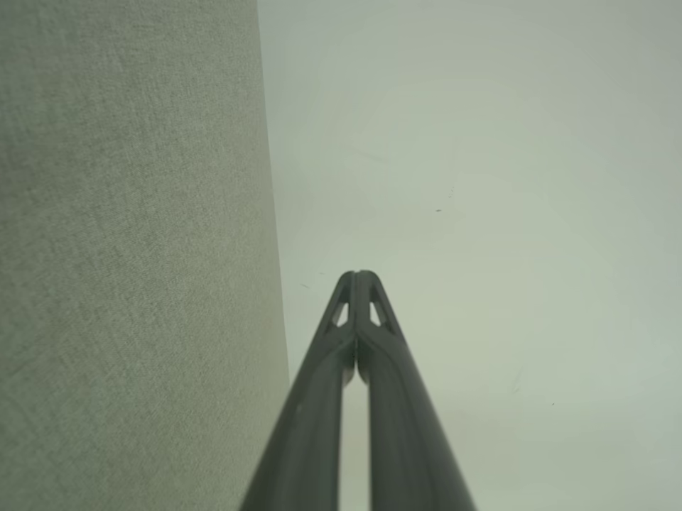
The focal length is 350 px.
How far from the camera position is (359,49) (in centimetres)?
46.1

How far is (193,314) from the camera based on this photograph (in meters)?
0.210

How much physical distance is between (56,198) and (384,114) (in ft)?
1.501

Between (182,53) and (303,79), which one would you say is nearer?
(182,53)

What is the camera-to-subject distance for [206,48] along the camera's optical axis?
19.6 cm

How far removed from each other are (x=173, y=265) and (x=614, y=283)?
0.671 metres

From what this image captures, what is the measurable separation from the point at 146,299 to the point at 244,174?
0.136 metres

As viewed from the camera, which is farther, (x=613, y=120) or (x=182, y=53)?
(x=613, y=120)

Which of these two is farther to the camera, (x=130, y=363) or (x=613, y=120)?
(x=613, y=120)

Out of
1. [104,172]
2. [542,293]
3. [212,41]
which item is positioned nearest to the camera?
[104,172]

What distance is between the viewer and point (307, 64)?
1.568 ft

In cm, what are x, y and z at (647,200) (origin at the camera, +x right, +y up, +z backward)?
(46.2, 8.3, -49.6)

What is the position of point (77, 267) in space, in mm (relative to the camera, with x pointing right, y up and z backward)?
(-98, -4, -129)

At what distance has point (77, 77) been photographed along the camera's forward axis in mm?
117

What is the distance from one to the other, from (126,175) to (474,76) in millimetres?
470

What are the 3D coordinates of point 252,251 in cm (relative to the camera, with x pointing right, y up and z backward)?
(-7.8, 0.4, -30.5)

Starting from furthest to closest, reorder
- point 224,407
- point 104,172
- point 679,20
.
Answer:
point 679,20 → point 224,407 → point 104,172

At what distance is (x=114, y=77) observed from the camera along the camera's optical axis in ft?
0.431

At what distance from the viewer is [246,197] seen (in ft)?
0.927

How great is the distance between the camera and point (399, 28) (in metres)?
0.443

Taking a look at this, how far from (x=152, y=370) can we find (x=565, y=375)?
753 millimetres

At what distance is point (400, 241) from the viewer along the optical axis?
60.5 cm

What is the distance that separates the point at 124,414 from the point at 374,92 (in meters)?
0.472
